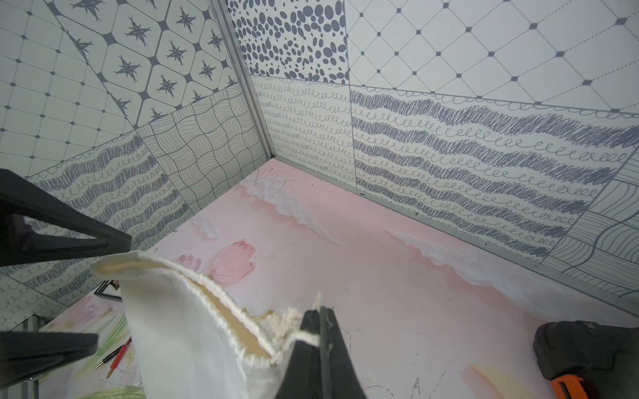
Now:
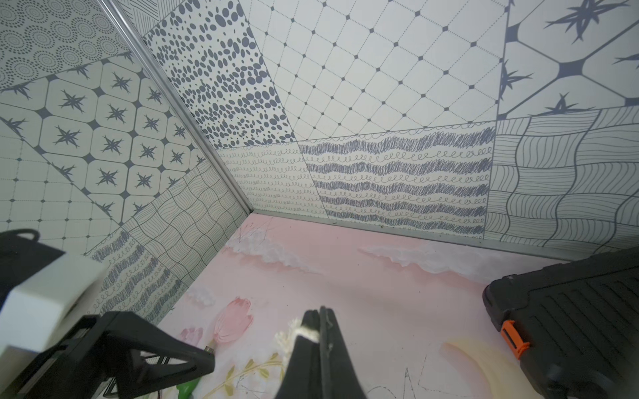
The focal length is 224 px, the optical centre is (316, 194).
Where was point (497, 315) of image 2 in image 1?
[557, 363]
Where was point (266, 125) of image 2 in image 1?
[317, 55]
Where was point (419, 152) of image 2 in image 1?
[510, 136]
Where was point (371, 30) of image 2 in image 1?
out of view
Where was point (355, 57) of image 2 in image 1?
out of view
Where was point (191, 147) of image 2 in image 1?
[224, 63]
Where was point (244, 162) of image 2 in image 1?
[279, 98]
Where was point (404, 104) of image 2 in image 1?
[523, 63]
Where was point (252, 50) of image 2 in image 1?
out of view
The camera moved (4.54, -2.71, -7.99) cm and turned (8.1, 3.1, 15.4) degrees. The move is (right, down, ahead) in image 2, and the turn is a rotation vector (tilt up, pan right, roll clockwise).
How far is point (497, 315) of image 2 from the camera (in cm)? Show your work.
In image 1: (557, 363)
Lens distortion: small, but non-square pixels can throw off triangulation
Depth by eye ≈ 35.0 cm
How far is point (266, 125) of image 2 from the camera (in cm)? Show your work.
In image 1: (317, 55)
Lens distortion: small, but non-square pixels can throw off triangulation
Depth by eye ≈ 60.8 cm
